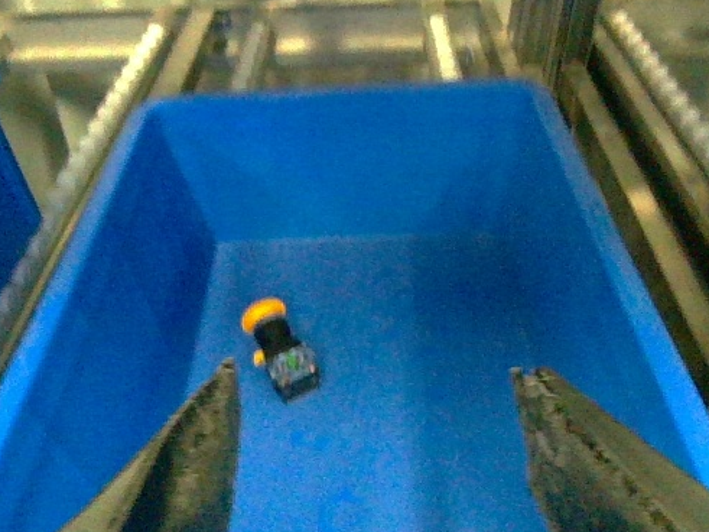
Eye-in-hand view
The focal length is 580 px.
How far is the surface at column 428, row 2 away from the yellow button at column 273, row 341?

approx. 0.642m

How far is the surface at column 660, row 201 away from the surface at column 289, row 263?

approx. 0.406m

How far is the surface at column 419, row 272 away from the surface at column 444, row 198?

approx. 0.074m

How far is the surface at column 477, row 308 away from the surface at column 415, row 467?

approx. 0.164m

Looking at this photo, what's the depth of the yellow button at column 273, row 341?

approx. 0.469m

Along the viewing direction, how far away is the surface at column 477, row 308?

approx. 0.515m

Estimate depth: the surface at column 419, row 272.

approx. 0.547m

